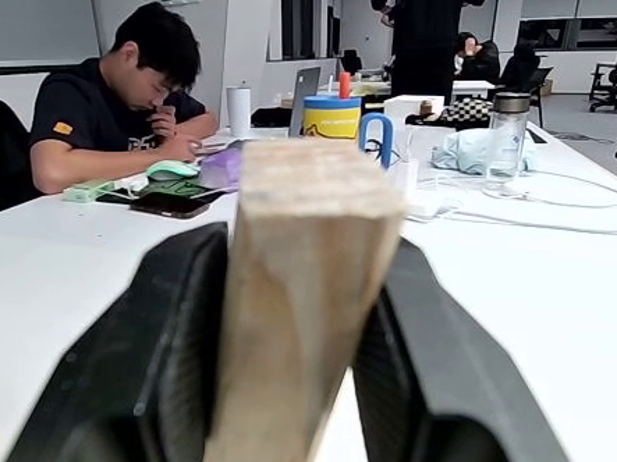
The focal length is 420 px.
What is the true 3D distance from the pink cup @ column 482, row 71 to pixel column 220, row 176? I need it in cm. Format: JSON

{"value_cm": null}

